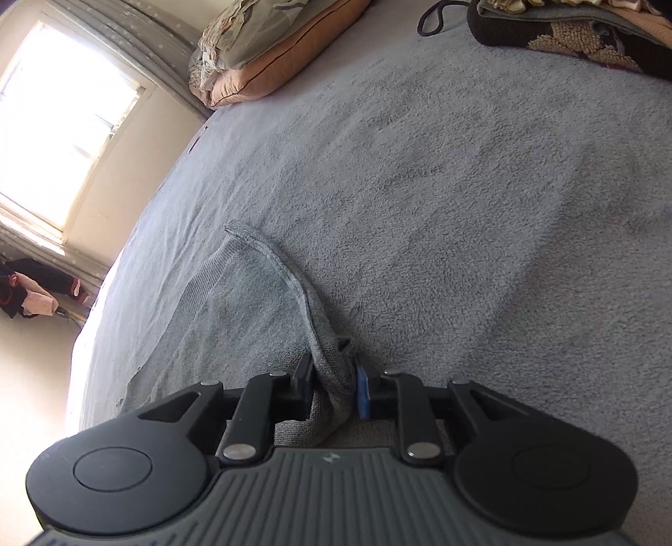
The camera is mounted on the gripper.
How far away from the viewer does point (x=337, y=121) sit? 314 mm.
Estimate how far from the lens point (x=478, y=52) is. 206 mm.
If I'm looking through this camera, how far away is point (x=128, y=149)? 1869 mm.
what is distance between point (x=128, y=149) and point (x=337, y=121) 2366 mm.
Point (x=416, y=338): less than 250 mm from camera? Yes.
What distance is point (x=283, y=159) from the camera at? 359 mm.
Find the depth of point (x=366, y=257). 203 mm.
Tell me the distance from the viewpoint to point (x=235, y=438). 60 mm.
